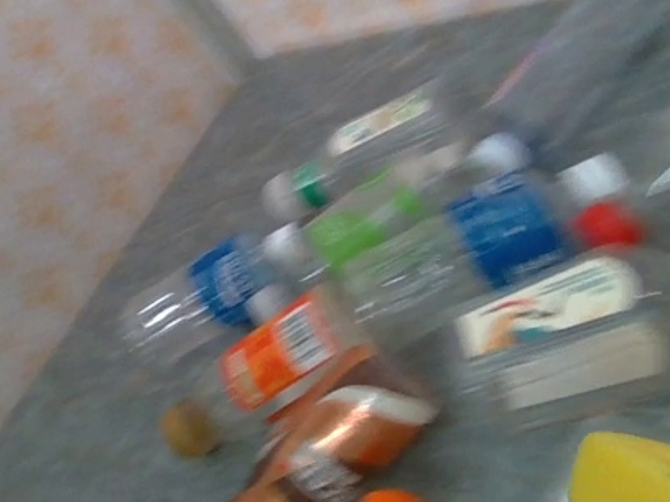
Which direction should the gripper move sideways to give the bottle seen at (229, 288) a wide berth?

right

The bottle seen at (229, 288) is the target. Which way does the red cap seen at (606, 223) have to move in the image to reach it, right or left?

left

What is the depth of the red cap seen at (606, 223) relative to the bottle seen at (229, 288), as seen from the camera: farther or closer?

closer

